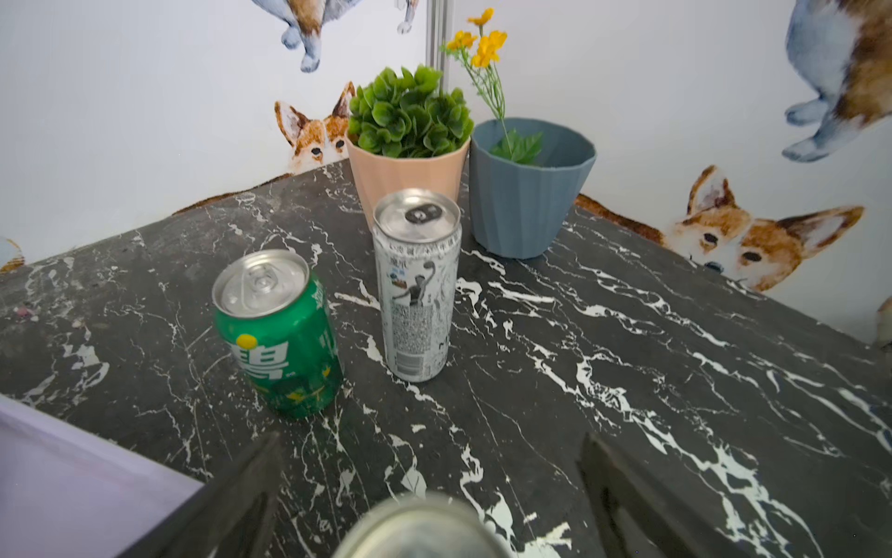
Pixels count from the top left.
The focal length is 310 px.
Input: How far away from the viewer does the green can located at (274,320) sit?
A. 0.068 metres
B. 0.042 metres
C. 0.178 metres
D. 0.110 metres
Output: C.
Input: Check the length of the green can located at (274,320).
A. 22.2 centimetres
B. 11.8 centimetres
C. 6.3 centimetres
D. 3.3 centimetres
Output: B.
